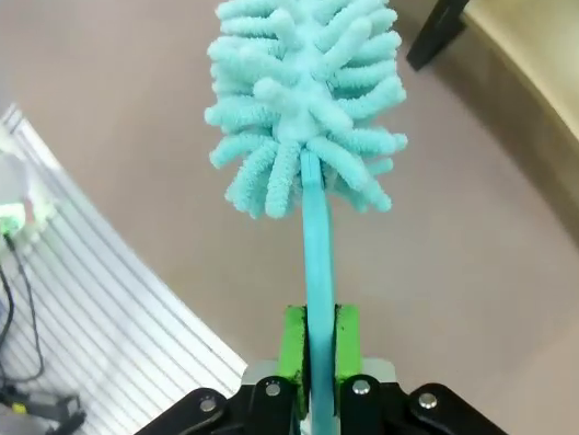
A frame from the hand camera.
From where the camera is, is point <344, 296> the more distant one compared to point <372, 425>? Format: JSON
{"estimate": true}
From where the camera is, is point <124, 325> the more distant one compared to point <438, 184>? Format: JSON
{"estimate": true}
From where the camera is, is point <31, 340> the more distant one compared to point <555, 222>? Format: JSON
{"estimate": true}
please estimate depth for point <195, 297>
Use centimetres. Round it. Format: JSON
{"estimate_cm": 46}
Measure how far point <555, 222> and point <195, 297> are from each other. Use centimetres. Round it. Format: JSON
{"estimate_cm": 47}
I'm wondering how far point <31, 340> is from point <438, 184>. Use centimetres. Round it. Format: JSON
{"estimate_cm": 73}
